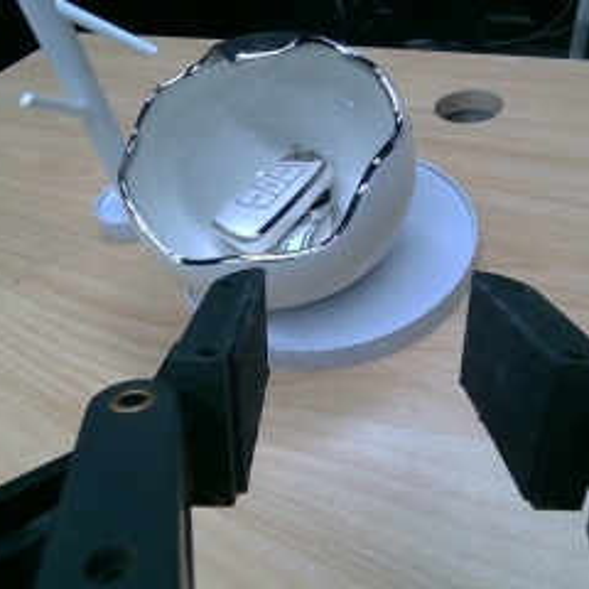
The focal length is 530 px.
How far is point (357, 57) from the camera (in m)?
0.241
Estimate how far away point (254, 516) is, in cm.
21.4
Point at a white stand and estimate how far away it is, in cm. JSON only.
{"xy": [101, 126], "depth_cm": 31.6}
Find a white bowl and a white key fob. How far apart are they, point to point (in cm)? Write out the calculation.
White bowl: at (278, 92), depth ≈ 28.5 cm
White key fob: at (261, 214), depth ≈ 27.9 cm
Offset across the image ≈ 6.7 cm
Depth offset = 28.5 − 27.9 = 0.6 cm
Total distance = √(offset across the image² + depth offset²) = √(6.7² + 0.6²) = 6.7 cm
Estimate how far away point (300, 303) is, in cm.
24.0
